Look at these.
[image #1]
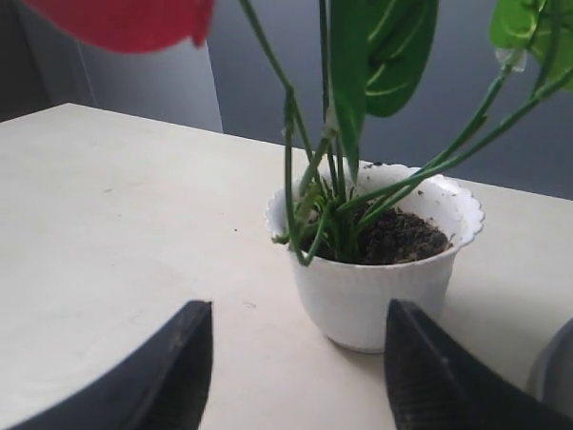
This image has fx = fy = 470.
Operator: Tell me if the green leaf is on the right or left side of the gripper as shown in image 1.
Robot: Right.
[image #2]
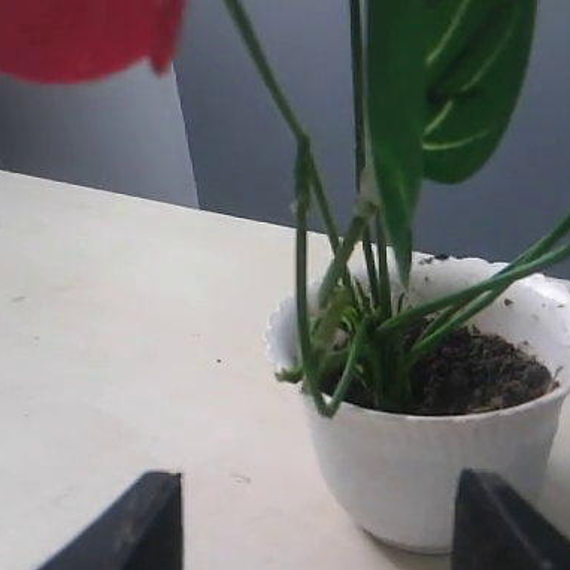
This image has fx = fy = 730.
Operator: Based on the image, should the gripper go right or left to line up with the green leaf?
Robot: Right.
